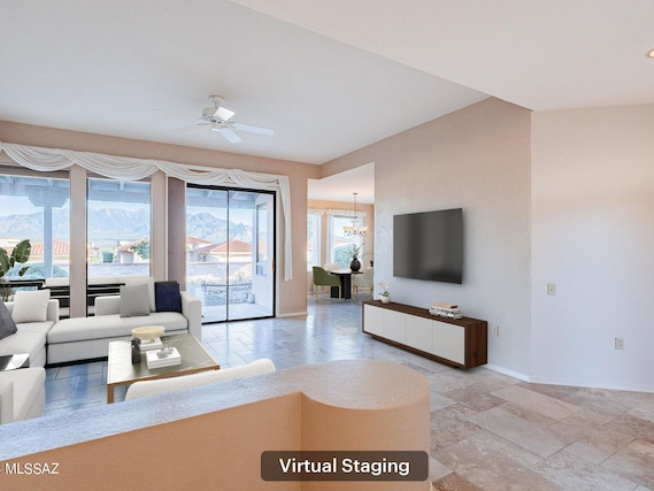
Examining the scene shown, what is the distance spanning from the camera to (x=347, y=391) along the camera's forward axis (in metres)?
1.15

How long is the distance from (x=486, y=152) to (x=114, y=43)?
3.87m

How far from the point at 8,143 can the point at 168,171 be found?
6.62 feet

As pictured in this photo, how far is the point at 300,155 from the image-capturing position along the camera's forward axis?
6.54 meters

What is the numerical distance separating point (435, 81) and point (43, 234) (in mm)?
5671

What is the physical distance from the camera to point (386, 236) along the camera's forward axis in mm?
5537

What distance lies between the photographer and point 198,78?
138 inches

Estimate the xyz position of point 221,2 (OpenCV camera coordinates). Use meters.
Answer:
(-0.74, -1.70, 2.39)

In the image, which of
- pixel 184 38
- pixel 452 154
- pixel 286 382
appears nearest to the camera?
pixel 286 382

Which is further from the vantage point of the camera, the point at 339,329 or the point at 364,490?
the point at 339,329

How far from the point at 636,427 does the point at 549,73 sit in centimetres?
287

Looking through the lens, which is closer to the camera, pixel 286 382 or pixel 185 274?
pixel 286 382

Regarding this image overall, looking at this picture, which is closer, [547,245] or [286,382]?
[286,382]

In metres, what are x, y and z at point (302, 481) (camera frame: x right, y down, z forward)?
(-0.08, 0.78, 1.13)

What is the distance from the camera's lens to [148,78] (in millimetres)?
3501

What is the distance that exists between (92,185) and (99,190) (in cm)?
11

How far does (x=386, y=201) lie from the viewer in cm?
551

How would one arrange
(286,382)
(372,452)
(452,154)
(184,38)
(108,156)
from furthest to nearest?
(108,156), (452,154), (184,38), (286,382), (372,452)

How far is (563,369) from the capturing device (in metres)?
3.53

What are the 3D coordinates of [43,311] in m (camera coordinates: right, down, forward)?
(-3.35, 0.77, 4.03)

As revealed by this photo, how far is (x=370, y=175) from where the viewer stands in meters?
6.67

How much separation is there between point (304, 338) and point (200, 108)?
3.49 metres

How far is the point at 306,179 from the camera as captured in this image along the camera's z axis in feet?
23.3
